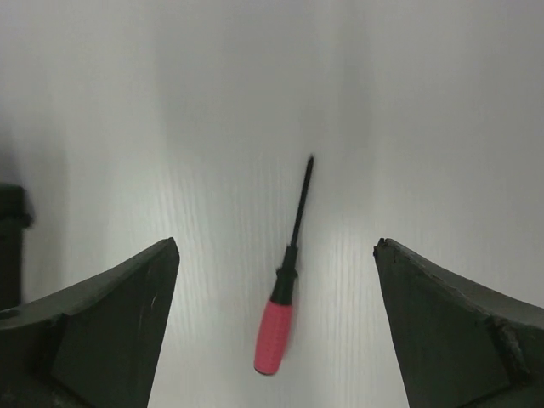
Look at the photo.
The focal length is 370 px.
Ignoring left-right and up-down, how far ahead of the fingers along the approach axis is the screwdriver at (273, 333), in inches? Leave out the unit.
0.8
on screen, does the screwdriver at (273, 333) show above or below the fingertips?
below
